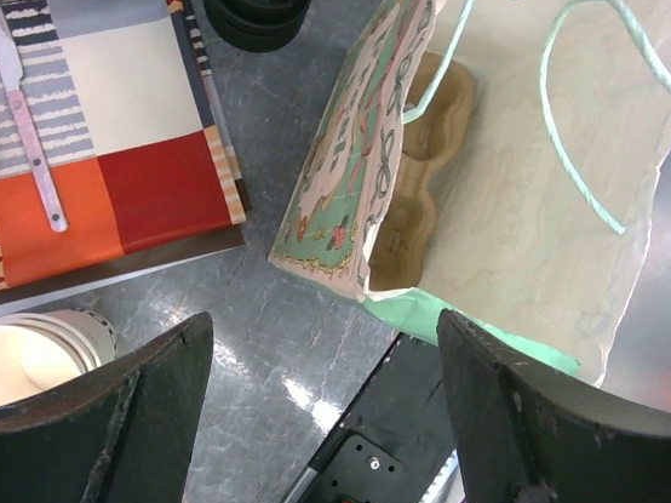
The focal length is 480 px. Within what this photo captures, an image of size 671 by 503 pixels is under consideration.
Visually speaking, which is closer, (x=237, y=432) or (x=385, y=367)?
(x=237, y=432)

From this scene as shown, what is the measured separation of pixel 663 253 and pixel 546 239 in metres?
0.36

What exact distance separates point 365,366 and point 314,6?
13.26 inches

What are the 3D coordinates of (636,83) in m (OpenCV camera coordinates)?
(0.149, -0.083, 0.236)

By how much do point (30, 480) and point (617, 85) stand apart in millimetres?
290

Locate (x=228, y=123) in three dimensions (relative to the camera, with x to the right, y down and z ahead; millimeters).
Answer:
(-95, -113, 419)

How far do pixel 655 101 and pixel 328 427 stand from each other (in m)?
0.36

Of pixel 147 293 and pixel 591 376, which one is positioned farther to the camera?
pixel 147 293

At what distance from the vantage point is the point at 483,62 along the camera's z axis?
38.3cm

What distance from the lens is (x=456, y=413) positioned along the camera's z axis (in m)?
0.13

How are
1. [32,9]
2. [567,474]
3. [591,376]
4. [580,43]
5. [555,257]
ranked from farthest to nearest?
1. [32,9]
2. [580,43]
3. [555,257]
4. [591,376]
5. [567,474]

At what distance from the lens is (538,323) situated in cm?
24.3

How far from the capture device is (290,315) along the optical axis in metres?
0.44

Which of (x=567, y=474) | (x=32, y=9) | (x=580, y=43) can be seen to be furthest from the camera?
(x=32, y=9)

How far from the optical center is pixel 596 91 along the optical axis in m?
0.26

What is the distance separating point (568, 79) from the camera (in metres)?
0.29

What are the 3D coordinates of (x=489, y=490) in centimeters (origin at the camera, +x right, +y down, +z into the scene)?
(3.3, 5.1, 9.9)

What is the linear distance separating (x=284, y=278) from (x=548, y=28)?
280 millimetres

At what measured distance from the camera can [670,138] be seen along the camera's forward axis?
8.13 inches

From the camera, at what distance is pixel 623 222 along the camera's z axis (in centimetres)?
21.5

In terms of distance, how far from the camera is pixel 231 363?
425 mm

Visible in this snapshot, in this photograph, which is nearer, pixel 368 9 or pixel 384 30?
pixel 384 30

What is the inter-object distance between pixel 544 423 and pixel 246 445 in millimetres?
404
